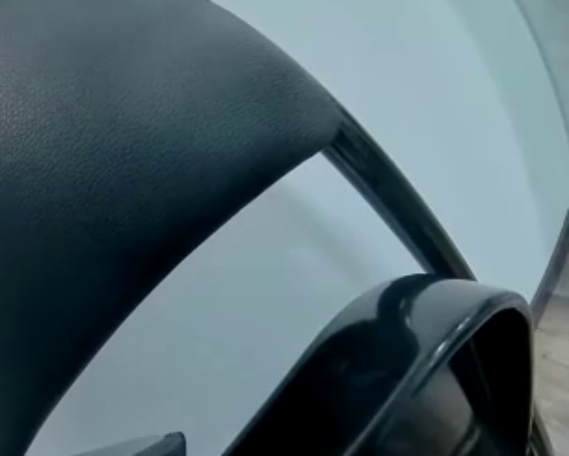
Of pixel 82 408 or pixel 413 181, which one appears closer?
pixel 82 408

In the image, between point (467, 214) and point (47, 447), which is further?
point (467, 214)

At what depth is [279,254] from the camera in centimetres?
28.3

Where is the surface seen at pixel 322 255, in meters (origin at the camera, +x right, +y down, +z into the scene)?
(0.041, 0.029, 0.303)

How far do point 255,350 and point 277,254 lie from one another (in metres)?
0.104

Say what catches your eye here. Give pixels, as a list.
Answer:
- backrest (32, 153)

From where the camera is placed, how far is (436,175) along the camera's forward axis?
38.1 cm

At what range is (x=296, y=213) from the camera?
0.951 feet

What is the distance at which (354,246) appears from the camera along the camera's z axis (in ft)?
1.047

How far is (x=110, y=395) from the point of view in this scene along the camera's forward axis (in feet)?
0.688

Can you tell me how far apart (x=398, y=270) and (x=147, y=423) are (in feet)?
1.132

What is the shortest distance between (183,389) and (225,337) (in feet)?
0.237

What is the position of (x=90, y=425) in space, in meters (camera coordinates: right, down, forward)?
(-0.199, 0.190, 0.198)

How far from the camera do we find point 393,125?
0.344 metres

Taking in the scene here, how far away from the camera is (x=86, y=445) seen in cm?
19.3

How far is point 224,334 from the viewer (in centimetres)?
25.9

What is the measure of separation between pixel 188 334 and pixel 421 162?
35.2cm
